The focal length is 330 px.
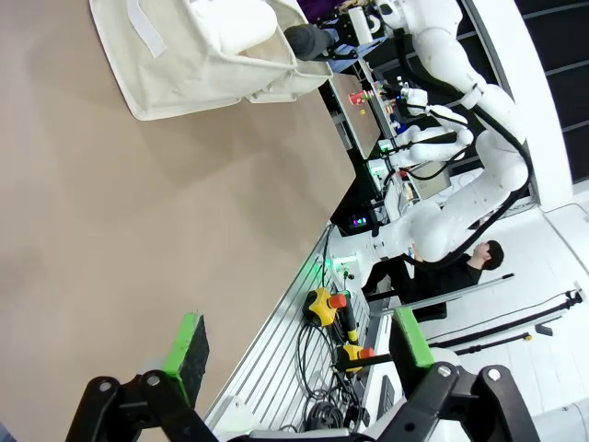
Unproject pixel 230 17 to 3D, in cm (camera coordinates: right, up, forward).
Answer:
(-7.7, 25.4, 34.6)

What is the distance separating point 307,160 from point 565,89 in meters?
4.15

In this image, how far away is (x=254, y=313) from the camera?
17.98 inches

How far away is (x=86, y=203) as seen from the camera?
0.28 m

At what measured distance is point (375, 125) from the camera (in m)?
2.68

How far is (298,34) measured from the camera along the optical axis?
0.57 meters

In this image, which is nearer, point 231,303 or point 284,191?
point 231,303

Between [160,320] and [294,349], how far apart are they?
517mm

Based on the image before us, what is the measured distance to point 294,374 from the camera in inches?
29.01

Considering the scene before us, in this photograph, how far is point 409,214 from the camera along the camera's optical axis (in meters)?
1.04

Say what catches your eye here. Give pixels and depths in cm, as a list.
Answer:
- basket (202, 54): 31.4 cm

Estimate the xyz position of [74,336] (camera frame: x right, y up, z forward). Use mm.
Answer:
(-186, -94, 229)

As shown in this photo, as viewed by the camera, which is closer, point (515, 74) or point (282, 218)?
point (282, 218)

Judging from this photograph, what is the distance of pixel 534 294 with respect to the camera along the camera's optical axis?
2568mm

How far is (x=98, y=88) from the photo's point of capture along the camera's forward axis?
318mm

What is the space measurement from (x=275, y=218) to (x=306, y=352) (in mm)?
400

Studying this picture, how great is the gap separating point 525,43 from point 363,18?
12.985ft

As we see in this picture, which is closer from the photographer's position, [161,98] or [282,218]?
[161,98]
